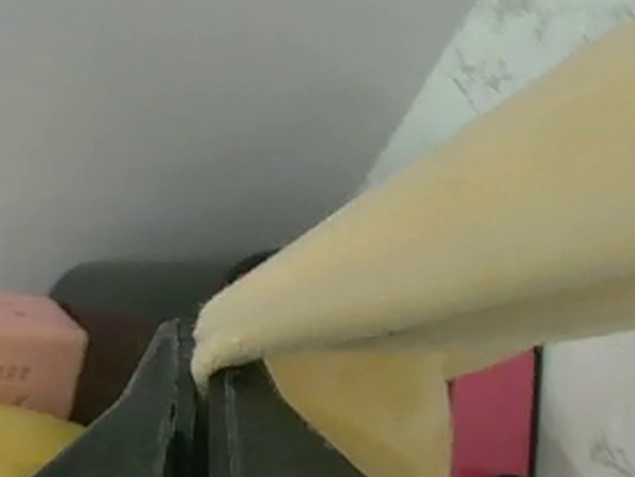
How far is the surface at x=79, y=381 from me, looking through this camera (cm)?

43.3

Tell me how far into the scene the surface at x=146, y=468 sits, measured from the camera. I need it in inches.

3.4

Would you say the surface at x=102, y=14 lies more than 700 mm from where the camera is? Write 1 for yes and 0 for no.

0

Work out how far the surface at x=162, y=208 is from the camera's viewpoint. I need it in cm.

52.8

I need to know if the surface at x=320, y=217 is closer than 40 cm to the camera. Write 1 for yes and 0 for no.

0

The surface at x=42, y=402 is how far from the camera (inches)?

16.6

